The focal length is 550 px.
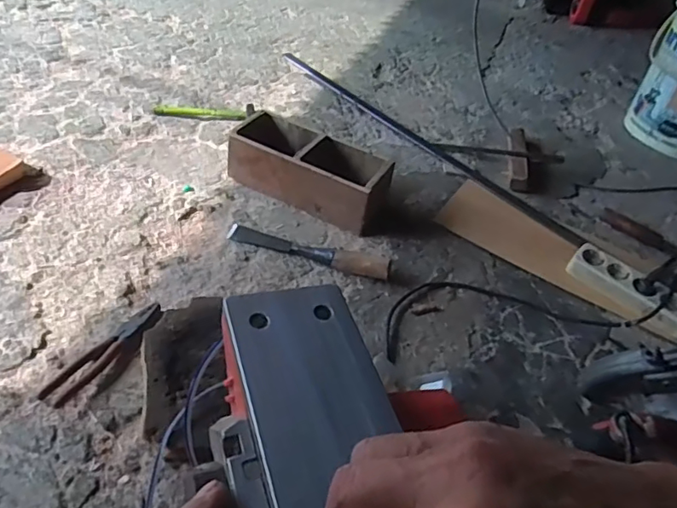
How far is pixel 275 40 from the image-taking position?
1618mm

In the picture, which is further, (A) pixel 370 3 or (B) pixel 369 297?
(A) pixel 370 3

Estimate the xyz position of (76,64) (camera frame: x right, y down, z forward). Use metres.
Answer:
(-0.665, -0.481, 1.326)

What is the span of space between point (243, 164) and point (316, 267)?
26.6 cm

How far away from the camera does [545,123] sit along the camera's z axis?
1488 millimetres

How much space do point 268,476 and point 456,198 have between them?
937 millimetres

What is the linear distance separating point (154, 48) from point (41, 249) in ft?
2.64

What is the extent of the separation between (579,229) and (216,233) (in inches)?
28.03

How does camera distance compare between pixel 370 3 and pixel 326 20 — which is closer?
pixel 326 20

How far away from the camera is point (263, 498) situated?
0.863 ft

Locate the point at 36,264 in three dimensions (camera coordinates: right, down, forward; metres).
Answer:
(-0.485, 0.017, 0.855)

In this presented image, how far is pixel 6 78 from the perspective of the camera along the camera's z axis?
122.7 cm

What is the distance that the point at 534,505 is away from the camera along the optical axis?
0.610 ft

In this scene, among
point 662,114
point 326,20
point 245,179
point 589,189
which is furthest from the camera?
point 326,20

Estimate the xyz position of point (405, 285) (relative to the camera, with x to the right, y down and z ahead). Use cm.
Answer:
(10.9, 5.1, 93.4)

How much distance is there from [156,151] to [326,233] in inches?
16.73

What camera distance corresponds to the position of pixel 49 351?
75.2 cm

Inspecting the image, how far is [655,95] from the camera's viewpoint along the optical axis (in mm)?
1414

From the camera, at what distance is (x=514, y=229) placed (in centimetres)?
109.1

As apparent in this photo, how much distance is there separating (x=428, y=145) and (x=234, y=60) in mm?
615

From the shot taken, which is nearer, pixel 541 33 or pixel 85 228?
pixel 85 228

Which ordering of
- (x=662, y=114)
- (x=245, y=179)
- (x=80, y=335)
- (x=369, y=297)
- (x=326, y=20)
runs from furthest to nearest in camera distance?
(x=326, y=20), (x=662, y=114), (x=245, y=179), (x=369, y=297), (x=80, y=335)

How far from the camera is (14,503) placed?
59.6cm
